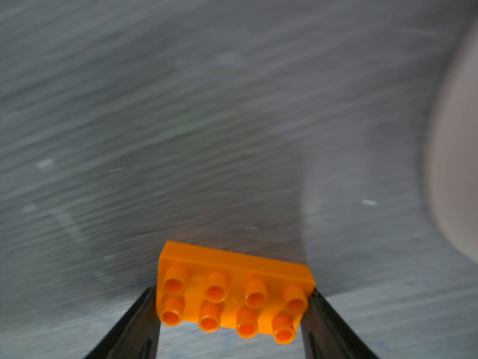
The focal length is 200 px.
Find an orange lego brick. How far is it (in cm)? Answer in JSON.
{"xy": [217, 288], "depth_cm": 7.9}
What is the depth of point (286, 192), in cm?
7.5
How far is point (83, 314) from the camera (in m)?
0.101
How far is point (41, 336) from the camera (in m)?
0.107
